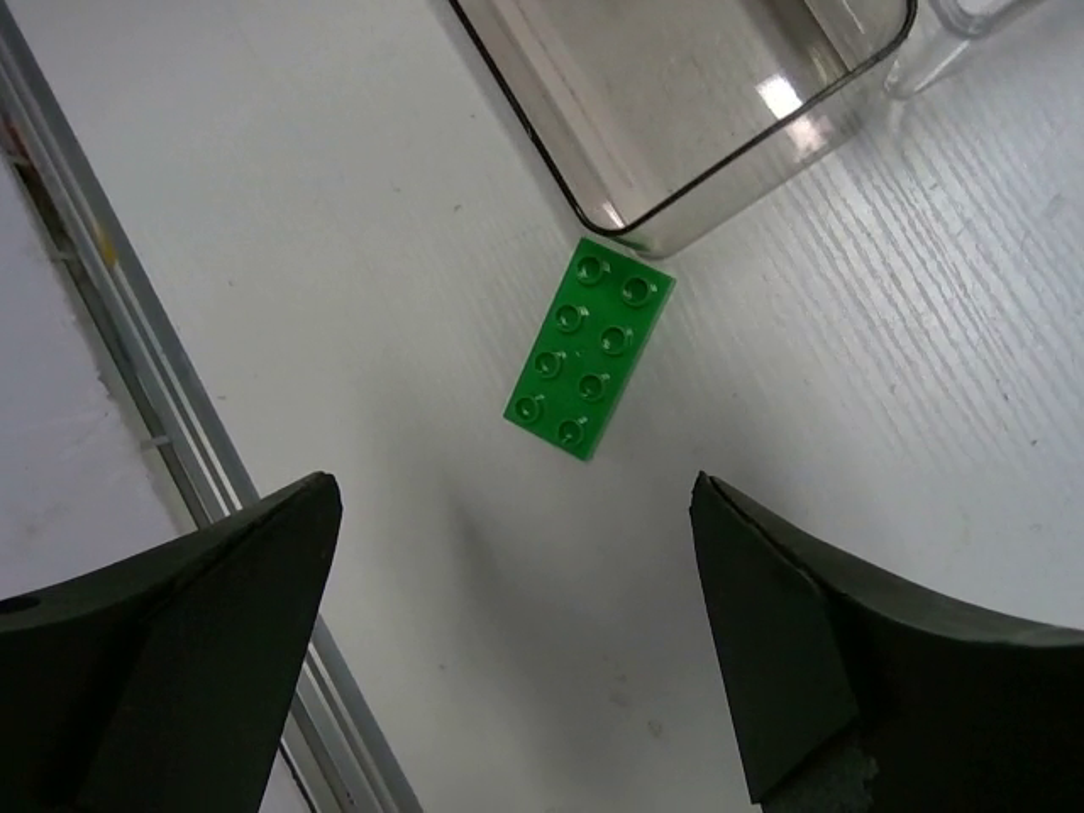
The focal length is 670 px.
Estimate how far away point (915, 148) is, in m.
0.179
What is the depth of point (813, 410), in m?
0.196
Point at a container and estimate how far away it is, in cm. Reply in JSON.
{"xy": [668, 110], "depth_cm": 19.9}
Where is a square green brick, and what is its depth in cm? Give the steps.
Pixel: (612, 297)
Opposite edges: (544, 439), (628, 258)
Span in pixels = √((628 - 544)² + (439 - 258)²) = 200 px
True span ≈ 6.2 cm
Depth = focal length · true span / span in pixels = 670 · 6.2 / 200 = 20.8 cm
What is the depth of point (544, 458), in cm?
22.6
